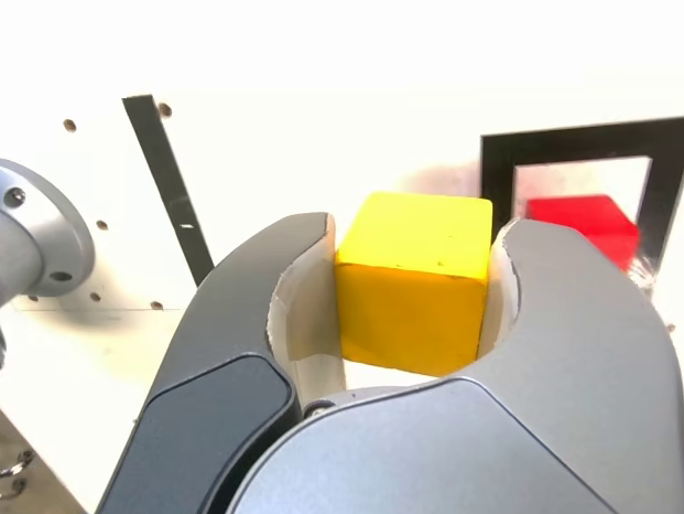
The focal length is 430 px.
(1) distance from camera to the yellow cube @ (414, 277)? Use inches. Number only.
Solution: 4.3
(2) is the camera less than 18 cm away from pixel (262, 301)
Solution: yes
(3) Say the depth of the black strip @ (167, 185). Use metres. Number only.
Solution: 0.262
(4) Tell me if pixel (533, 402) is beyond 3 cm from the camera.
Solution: yes
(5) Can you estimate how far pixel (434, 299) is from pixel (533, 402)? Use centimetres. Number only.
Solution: 5.1
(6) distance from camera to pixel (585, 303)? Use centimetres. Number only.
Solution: 7.5
